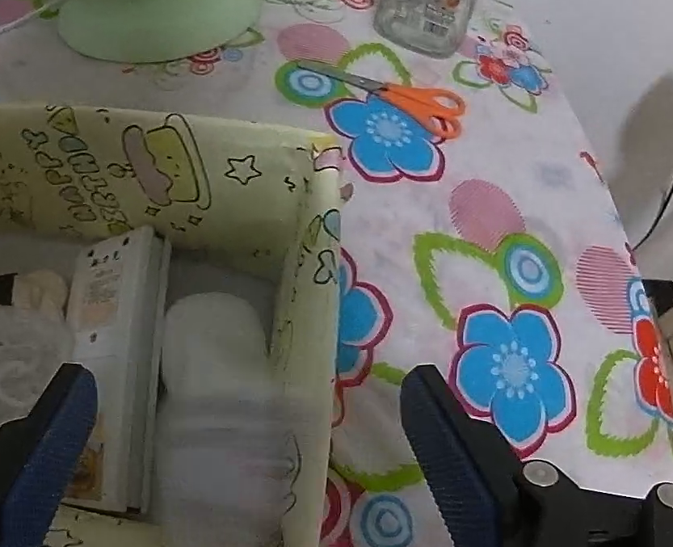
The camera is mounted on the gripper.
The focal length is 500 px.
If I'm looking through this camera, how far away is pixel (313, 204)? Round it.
Depth: 17 cm.
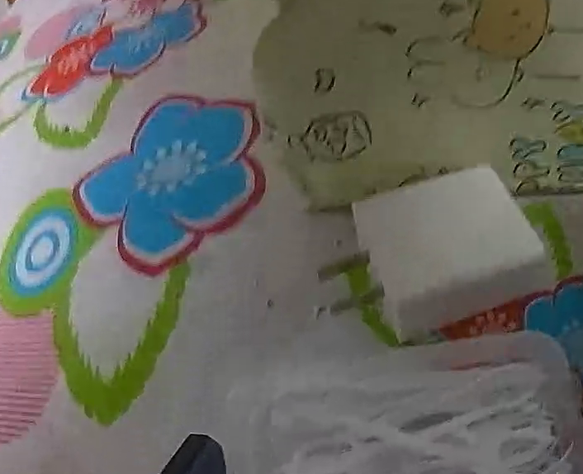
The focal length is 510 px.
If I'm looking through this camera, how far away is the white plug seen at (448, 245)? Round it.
Depth: 13 cm.
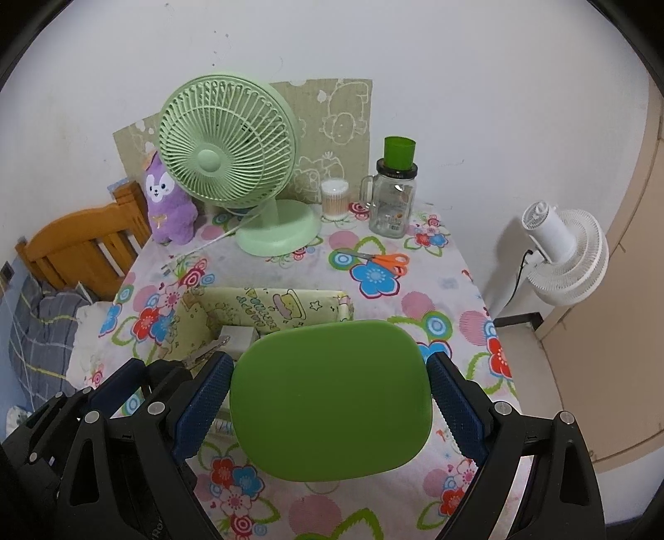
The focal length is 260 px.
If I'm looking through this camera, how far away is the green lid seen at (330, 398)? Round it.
Depth: 10 cm.
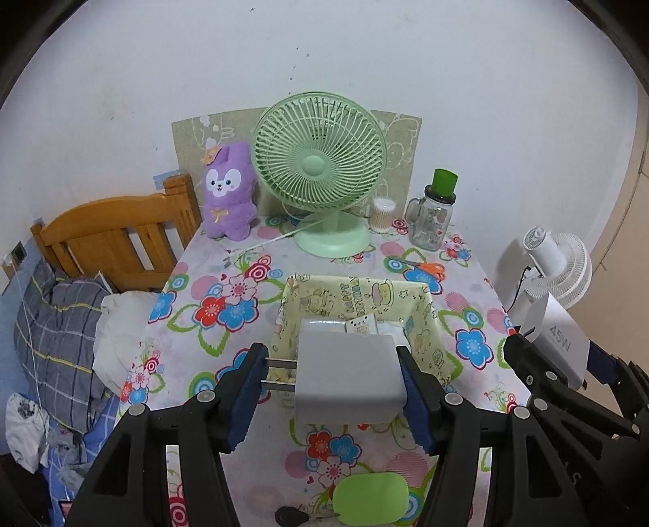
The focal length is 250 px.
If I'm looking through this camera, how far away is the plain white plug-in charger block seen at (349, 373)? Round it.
Depth: 9 cm.
